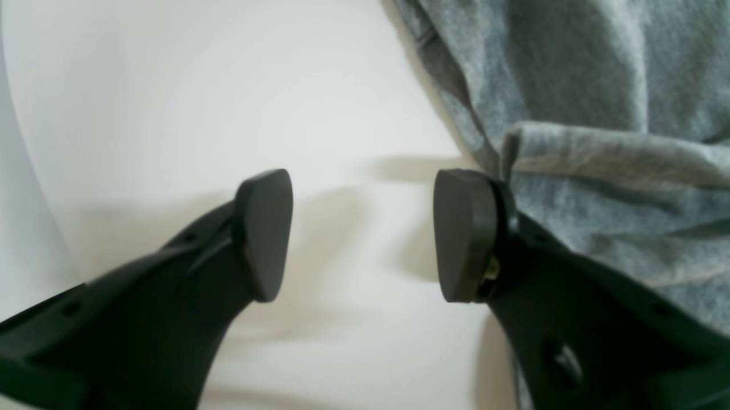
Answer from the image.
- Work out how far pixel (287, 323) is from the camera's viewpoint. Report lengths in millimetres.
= 205
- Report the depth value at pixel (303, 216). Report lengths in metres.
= 0.179
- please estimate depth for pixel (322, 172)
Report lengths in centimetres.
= 16.7
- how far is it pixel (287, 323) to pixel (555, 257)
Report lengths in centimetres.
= 18.0
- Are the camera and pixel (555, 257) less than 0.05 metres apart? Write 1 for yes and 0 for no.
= 0
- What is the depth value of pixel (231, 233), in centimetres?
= 7.9
